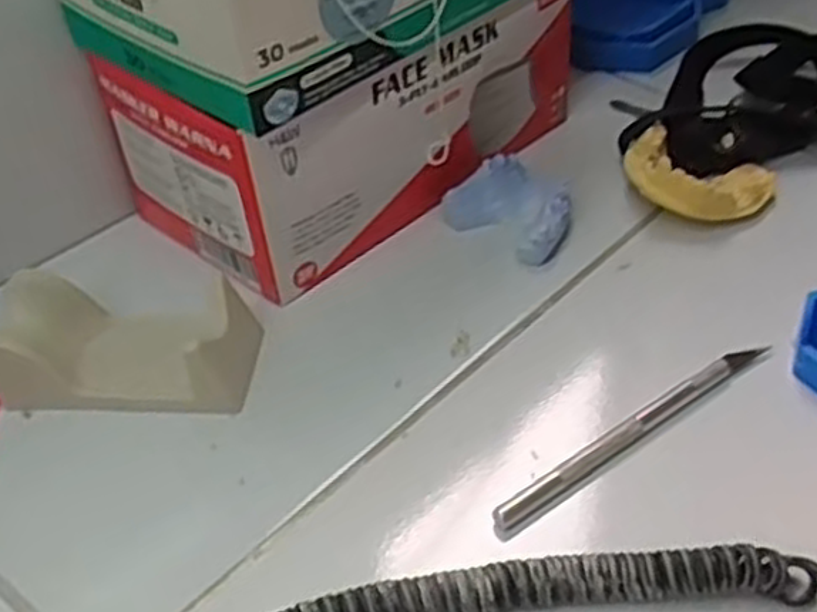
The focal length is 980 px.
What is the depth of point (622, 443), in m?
0.359
